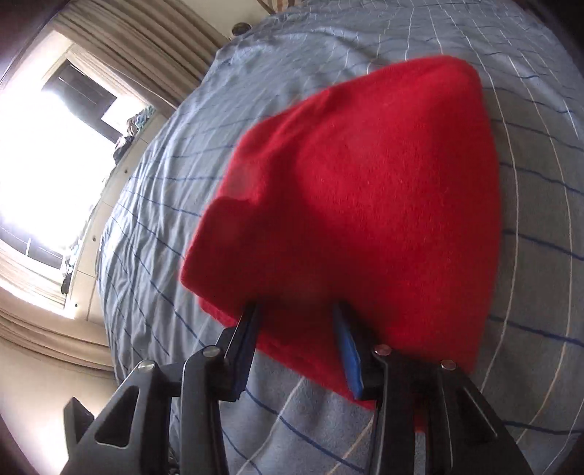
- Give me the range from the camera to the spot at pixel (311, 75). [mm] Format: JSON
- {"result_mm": 256}
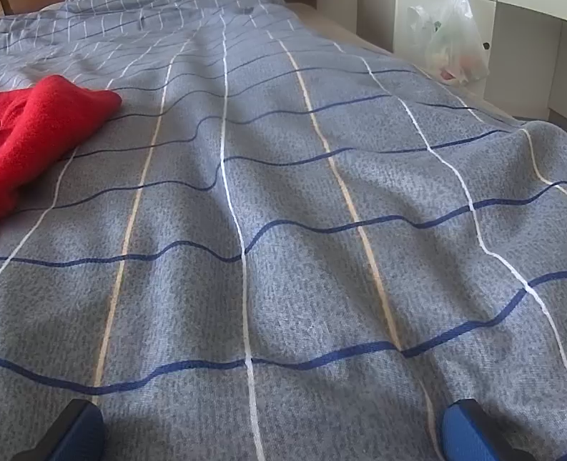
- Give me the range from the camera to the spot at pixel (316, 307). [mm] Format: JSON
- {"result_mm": 120}
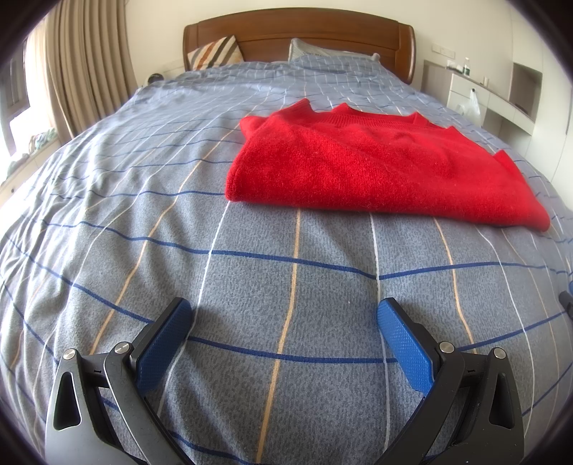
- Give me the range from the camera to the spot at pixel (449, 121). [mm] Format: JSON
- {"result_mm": 382}
